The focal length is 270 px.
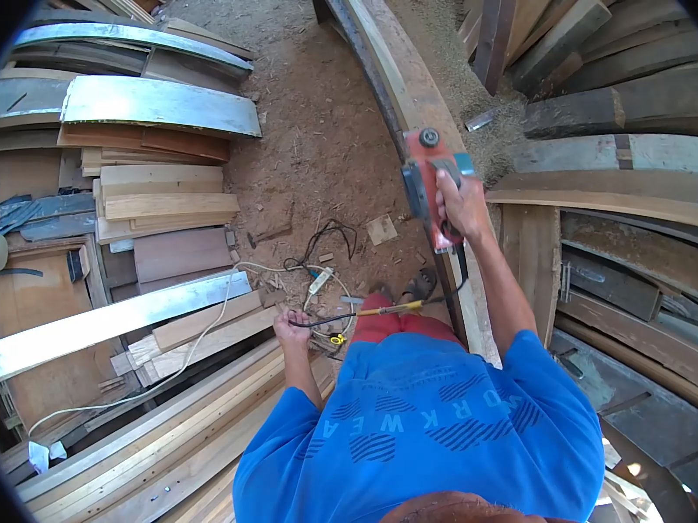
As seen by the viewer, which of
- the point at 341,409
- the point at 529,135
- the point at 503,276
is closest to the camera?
the point at 341,409

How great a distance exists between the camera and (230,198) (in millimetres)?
1431

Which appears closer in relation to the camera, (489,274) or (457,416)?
(457,416)

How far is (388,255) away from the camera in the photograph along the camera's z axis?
135.3 centimetres

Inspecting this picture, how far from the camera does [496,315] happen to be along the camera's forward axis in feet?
1.311

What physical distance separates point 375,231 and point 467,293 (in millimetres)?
808

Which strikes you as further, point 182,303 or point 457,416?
point 182,303

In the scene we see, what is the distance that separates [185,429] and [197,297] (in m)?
0.664

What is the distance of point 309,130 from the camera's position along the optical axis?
53.61 inches

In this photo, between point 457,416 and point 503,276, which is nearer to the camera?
point 457,416

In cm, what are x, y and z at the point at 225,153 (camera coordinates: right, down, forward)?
(-74.4, -64.7, 139.5)

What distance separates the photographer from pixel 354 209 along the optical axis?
1.347 metres

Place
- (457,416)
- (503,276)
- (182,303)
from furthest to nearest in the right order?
(182,303) → (503,276) → (457,416)

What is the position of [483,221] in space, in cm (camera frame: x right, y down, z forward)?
(22.1, -6.7, 40.3)

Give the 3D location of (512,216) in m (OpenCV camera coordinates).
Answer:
(0.672, -0.190, 0.956)

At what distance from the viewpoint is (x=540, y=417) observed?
179mm

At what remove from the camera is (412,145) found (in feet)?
1.719

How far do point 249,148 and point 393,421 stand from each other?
154.6 cm

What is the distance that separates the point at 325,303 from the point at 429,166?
1028 mm

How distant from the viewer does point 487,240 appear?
0.396 meters

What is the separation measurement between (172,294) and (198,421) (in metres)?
0.587

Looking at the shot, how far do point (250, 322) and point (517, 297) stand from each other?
1.227 m

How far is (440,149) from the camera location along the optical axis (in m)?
0.485
